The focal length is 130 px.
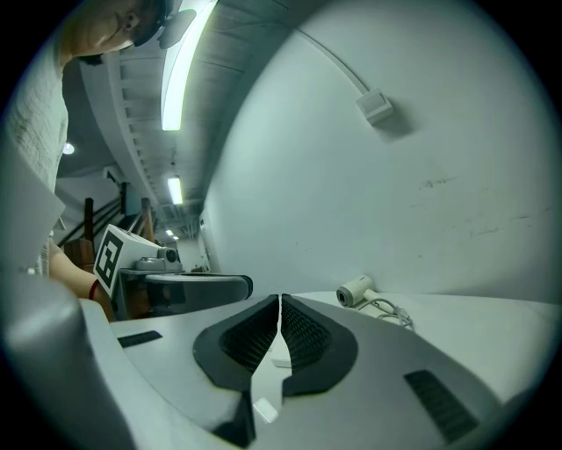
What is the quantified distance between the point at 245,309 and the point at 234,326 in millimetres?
22

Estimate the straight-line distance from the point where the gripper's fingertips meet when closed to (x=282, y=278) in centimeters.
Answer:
74.5

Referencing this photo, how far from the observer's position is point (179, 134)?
3.963ft

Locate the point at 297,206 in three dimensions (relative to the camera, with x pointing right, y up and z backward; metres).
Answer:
(0.075, 0.094, -0.604)

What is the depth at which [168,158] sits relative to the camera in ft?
4.87

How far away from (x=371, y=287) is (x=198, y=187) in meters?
3.26

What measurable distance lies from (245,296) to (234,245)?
1380mm

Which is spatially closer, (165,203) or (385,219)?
(385,219)

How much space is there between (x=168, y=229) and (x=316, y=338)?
487.2 centimetres

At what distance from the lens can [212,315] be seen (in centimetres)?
7.0

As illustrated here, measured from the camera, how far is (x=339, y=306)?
37.8cm

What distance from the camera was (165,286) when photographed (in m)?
0.08

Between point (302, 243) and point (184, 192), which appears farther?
point (184, 192)

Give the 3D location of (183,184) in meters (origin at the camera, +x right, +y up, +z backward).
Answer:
(-1.961, 0.864, -2.229)

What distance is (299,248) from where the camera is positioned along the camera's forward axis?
640mm

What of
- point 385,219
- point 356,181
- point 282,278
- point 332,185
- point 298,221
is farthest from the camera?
point 282,278

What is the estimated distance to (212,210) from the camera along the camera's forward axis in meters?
2.10

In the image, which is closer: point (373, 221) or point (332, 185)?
point (373, 221)

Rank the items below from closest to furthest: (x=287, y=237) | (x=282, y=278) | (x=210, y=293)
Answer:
1. (x=210, y=293)
2. (x=287, y=237)
3. (x=282, y=278)

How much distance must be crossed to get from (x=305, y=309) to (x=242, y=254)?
1.27 metres

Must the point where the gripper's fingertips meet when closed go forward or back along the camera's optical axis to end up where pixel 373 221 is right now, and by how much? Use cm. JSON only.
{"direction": "forward", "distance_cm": 25.4}

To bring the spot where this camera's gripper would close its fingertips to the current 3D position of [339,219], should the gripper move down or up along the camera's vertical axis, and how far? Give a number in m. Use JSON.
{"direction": "up", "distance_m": 0.082}

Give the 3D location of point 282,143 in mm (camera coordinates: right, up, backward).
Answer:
(6, 417, -597)

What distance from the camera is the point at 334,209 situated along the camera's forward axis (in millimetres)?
463

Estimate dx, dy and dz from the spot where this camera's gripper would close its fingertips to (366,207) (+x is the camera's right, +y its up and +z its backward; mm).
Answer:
(275, 114, -265)

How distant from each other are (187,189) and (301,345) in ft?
10.75

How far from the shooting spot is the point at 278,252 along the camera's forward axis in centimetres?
78.6
